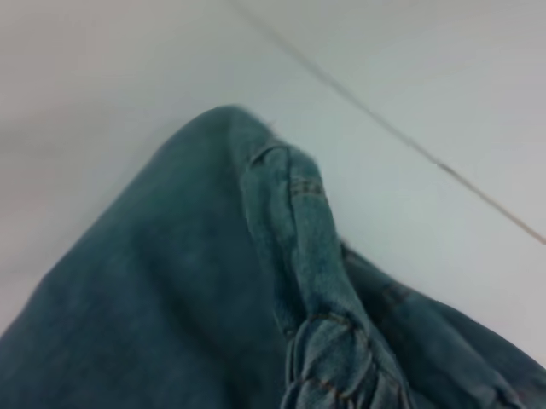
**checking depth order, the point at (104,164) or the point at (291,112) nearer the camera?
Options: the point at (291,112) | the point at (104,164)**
the point at (104,164)

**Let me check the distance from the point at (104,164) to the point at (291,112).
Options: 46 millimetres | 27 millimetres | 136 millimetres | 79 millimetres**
136 millimetres

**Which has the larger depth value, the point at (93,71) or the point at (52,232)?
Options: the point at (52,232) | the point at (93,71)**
the point at (93,71)

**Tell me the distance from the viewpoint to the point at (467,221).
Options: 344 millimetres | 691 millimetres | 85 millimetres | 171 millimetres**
344 millimetres

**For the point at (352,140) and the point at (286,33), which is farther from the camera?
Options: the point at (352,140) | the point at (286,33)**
the point at (286,33)

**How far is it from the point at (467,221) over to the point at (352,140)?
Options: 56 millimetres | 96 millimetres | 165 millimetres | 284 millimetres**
96 millimetres

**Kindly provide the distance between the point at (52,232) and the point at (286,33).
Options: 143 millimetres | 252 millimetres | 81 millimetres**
252 millimetres

